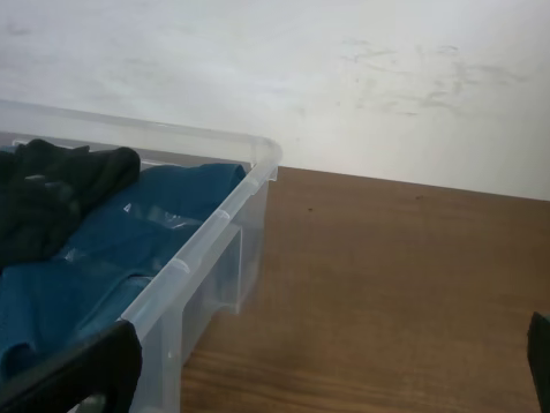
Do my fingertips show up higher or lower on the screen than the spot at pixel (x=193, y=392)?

higher

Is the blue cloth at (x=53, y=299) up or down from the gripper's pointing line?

down

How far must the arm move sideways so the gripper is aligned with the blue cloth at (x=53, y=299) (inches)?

left: 5.8

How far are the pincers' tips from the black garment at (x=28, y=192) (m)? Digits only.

0.249

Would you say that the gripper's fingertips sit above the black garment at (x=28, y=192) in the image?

no

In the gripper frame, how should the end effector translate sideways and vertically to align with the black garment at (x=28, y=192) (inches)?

left: 7.6, down: 0.9

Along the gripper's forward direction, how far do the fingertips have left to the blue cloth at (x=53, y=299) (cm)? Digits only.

9.1

